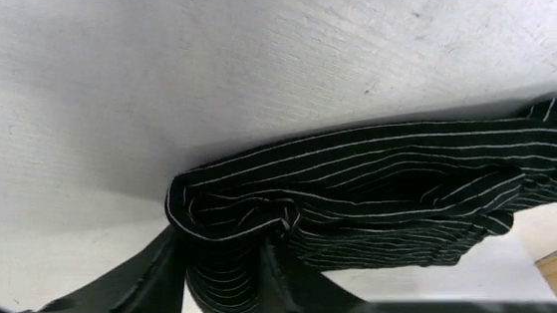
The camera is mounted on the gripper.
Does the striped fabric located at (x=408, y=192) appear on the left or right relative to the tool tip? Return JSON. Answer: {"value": "right"}
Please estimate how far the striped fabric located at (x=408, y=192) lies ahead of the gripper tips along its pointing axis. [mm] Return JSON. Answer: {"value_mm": 12}
